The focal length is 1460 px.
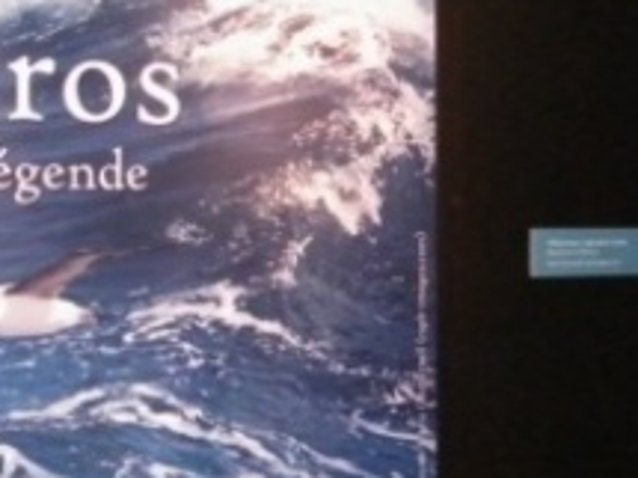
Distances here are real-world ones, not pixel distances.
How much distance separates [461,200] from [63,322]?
33.1 inches

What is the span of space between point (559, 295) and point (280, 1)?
0.87 meters

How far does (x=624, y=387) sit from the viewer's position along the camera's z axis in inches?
125

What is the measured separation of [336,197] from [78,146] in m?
0.50

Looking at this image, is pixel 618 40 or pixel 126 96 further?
pixel 618 40

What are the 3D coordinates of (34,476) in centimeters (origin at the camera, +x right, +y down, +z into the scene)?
(-48, 40, 255)

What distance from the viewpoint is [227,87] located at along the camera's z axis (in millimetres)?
2709

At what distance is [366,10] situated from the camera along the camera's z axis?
2.82 metres

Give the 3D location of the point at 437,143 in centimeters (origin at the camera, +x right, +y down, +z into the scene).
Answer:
(24, -19, 291)

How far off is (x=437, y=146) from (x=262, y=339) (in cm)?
53

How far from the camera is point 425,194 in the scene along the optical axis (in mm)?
2883

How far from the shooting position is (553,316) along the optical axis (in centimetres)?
307

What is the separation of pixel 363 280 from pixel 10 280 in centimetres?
67

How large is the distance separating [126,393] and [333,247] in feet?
1.57

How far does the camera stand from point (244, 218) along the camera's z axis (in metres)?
2.72

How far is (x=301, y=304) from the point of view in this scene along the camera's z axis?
9.09 ft

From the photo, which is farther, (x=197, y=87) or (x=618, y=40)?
(x=618, y=40)

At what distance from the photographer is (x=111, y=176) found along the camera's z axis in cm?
261

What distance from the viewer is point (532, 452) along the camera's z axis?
10.0ft

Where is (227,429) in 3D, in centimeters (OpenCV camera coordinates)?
(-17, 35, 270)

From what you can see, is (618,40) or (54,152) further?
(618,40)
